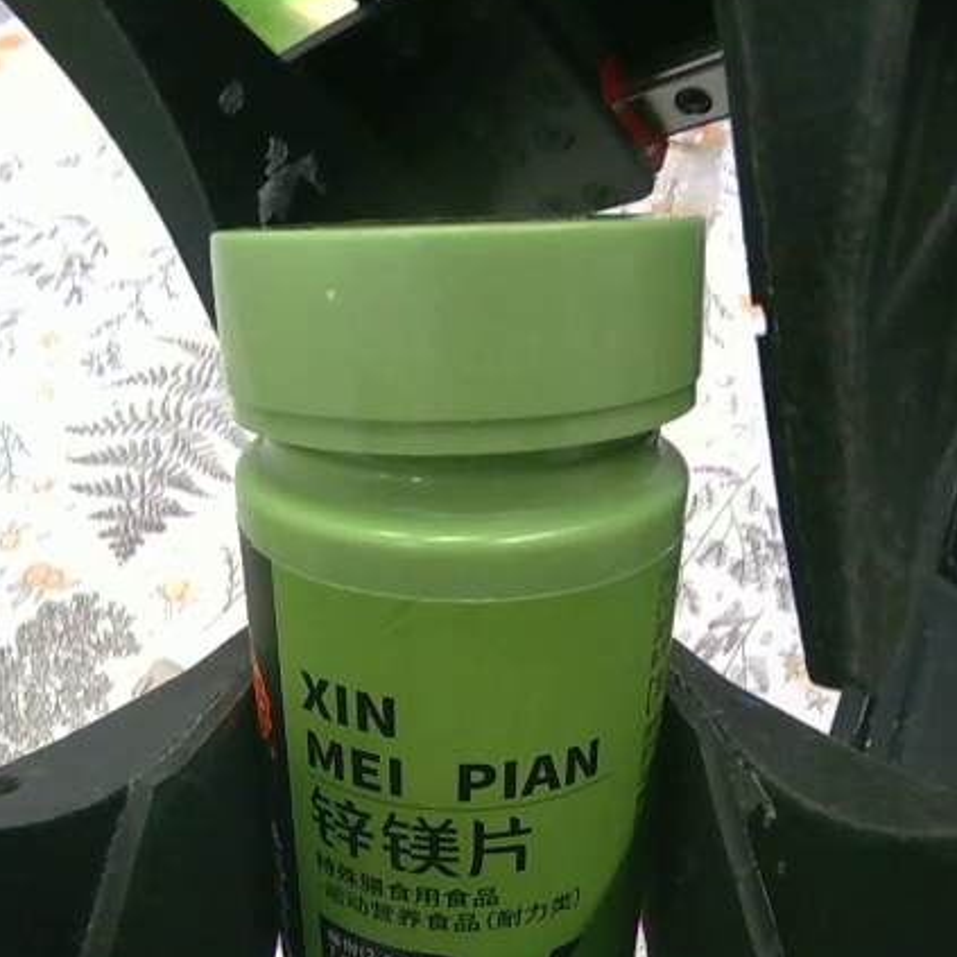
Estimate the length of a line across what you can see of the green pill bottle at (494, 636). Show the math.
True size ≈ 4.4 cm
Edge pixels: (252, 636), (670, 636)
Size in the image = 670 − 252 = 418 px
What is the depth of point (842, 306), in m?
0.077
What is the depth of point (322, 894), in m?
0.097
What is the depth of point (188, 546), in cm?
39.4
